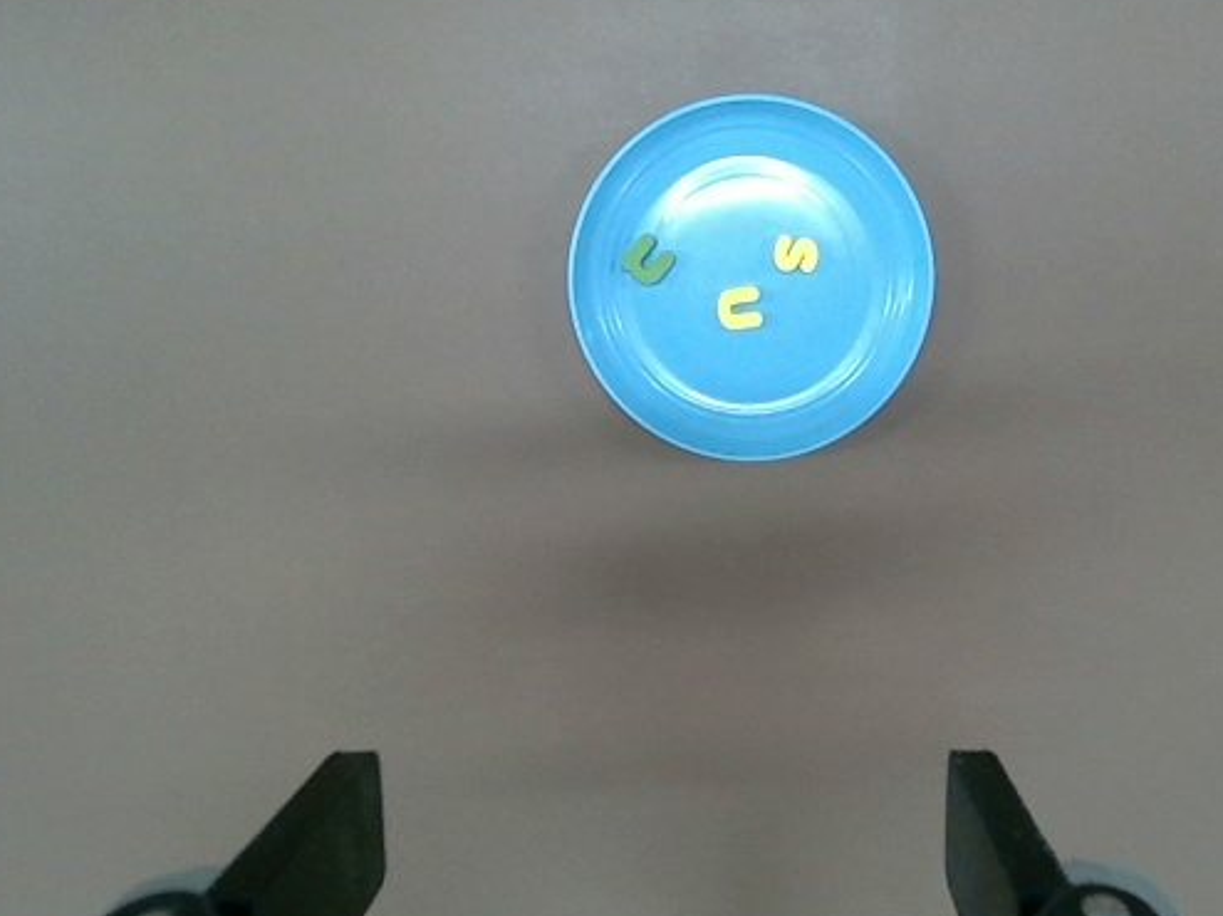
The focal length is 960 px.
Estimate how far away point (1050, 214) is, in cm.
53.6
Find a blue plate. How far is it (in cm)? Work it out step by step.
Location: (751, 268)
Edge pixels: (750, 95), (750, 459)
Apparent size = 459 - 95 = 364 px
Real size ≈ 19.8 cm
Distance from the camera = focal length · real size / apparent size = 960 · 19.8 / 364 = 52.2 cm
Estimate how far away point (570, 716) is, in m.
0.597
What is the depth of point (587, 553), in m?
0.576
